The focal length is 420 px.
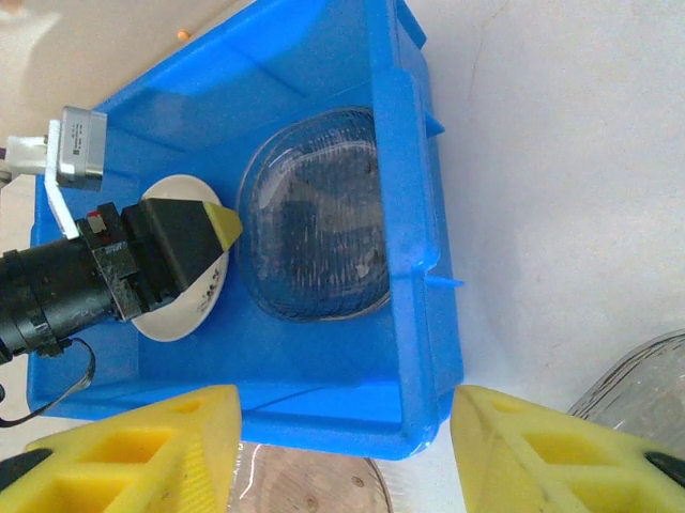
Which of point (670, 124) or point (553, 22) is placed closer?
point (670, 124)

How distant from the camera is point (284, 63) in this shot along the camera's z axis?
277 millimetres

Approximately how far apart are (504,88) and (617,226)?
0.104 m

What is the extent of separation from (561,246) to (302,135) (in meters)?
0.184

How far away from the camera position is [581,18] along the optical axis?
9.20 inches

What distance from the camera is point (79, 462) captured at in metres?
0.061

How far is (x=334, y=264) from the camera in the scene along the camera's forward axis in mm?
291

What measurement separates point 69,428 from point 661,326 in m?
0.587

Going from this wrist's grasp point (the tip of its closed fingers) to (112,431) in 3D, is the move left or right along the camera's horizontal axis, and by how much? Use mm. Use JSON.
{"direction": "left", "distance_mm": 40}

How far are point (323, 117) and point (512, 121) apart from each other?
0.396ft

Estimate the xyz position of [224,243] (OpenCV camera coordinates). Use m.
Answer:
(-0.082, -0.009, 0.296)

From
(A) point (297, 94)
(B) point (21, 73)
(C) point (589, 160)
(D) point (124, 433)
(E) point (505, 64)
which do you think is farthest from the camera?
(B) point (21, 73)

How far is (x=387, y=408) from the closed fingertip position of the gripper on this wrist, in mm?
123

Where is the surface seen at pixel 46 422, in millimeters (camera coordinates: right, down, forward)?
(-375, 212, 531)

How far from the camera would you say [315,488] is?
300mm

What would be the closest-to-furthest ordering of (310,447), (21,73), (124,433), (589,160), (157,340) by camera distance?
1. (124,433)
2. (310,447)
3. (589,160)
4. (157,340)
5. (21,73)

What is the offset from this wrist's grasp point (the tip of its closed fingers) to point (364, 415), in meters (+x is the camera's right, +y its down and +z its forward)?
(0.010, 0.041, 0.103)

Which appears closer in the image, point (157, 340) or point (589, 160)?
point (589, 160)

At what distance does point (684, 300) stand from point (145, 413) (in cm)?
23.3

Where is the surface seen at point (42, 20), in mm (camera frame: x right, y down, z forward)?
(-306, -242, 427)

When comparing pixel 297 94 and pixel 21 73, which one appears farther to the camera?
pixel 21 73

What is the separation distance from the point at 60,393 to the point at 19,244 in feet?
1.289

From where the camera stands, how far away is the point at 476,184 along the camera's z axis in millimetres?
257

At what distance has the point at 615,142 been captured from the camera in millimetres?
219

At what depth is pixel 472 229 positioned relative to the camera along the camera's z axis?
10.10 inches

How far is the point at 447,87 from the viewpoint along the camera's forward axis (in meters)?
0.274

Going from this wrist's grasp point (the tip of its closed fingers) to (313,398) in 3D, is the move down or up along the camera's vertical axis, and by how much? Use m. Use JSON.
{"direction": "down", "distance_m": 0.051}
